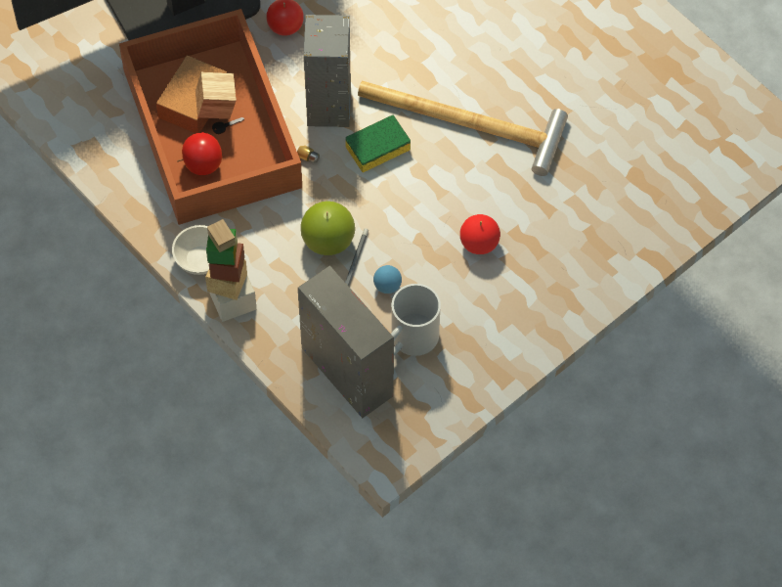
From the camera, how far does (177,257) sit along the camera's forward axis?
3.48 m

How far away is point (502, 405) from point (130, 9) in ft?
2.99

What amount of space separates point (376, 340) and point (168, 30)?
0.70 meters

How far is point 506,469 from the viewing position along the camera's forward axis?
4.35 metres

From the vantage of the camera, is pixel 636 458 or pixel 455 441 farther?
pixel 636 458

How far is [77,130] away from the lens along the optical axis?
360.7cm

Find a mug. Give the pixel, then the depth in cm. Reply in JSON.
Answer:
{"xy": [415, 319], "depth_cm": 344.6}

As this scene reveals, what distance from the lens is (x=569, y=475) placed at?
4.34 meters

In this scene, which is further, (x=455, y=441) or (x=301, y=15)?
(x=301, y=15)

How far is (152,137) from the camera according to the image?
352.0 centimetres

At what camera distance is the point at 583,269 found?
3492 millimetres

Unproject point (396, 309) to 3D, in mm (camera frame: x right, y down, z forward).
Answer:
(8, 24, 3403)

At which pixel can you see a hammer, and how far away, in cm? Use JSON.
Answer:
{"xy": [478, 121], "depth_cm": 358.9}

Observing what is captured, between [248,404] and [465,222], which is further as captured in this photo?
[248,404]

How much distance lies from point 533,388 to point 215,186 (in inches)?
22.30

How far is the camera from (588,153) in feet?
11.78

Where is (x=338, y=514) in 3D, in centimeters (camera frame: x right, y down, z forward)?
(-9.8, 41.1, 430.1)

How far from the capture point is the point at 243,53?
12.053 ft

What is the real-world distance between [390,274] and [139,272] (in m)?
1.21
